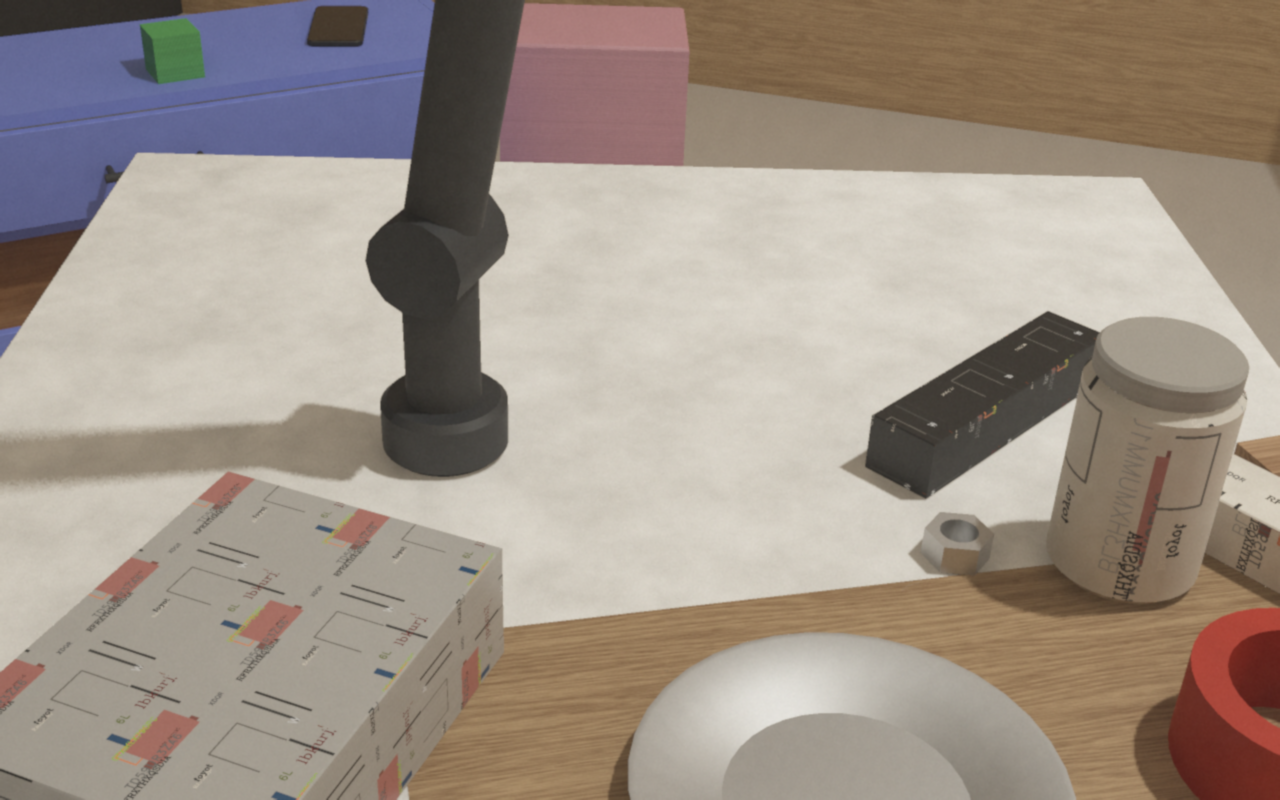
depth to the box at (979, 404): 0.89m
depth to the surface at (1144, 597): 0.79m
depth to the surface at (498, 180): 1.23m
